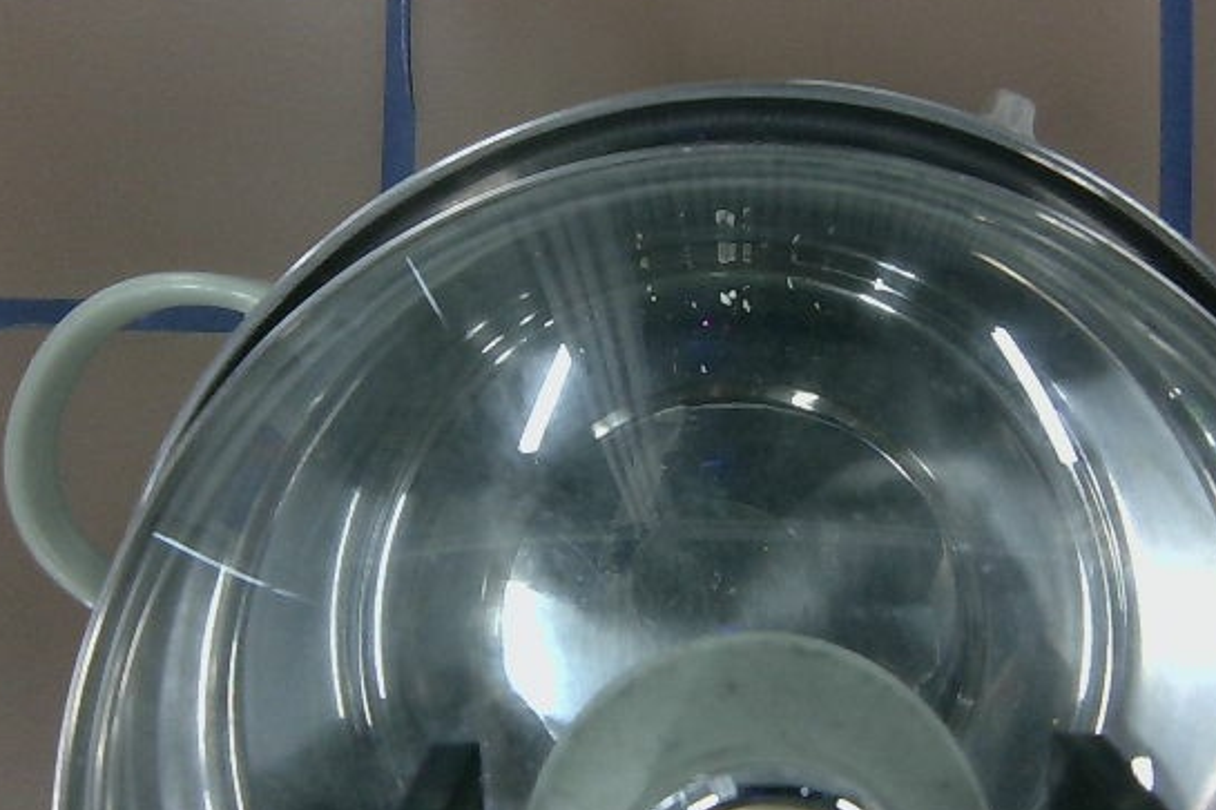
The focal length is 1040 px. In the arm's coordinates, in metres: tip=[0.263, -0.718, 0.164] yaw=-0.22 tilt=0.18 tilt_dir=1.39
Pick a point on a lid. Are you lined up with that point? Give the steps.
Lid: at (1092, 523)
Where the gripper would land: (759, 768)
Offset right in the image ~ 0.086 m
Offset up in the image ~ 0.031 m
Image right, in the arm's axes = (cos(yaw), sin(yaw)) = (cos(-0.22), sin(-0.22)) = (0.976, -0.218)
Image up, in the arm's axes = (-sin(yaw), cos(yaw)) = (0.218, 0.976)
Move = offset right * image right + offset up * image up = 0.086 * (0.976, -0.218) + 0.031 * (0.218, 0.976) = (0.091, 0.012) m
Target = tip + move = (0.263, -0.718) + (0.091, 0.012) = (0.354, -0.706) m
Length of the move = sqrt(0.091**2 + 0.012**2) = 0.092 m
Lined up (within 0.02 m)? 0.092 >= 0.02, so no
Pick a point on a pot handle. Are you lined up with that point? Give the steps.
Pot handle: at (70, 561)
Where the gripper would land: (759, 768)
Offset right in the image ~ -0.130 m
Offset up in the image ~ 0.030 m
Image right, in the arm's axes = (cos(yaw), sin(yaw)) = (cos(-0.22), sin(-0.22)) = (0.976, -0.218)
Image up, in the arm's axes = (-sin(yaw), cos(yaw)) = (0.218, 0.976)
Move = offset right * image right + offset up * image up = -0.130 * (0.976, -0.218) + 0.030 * (0.218, 0.976) = (-0.120, 0.058) m
Target = tip + move = (0.263, -0.718) + (-0.120, 0.058) = (0.143, -0.660) m
Length of the move = sqrt((-0.120)**2 + 0.058**2) = 0.133 m
Lined up (within 0.02 m)? 0.133 >= 0.02, so no
